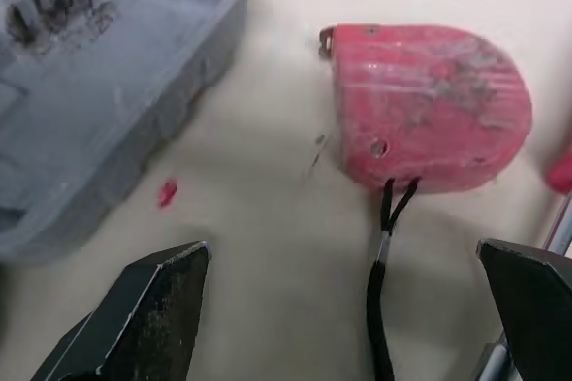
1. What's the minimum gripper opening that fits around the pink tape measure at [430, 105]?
about 0.061 m
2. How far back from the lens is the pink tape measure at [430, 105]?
about 0.122 m
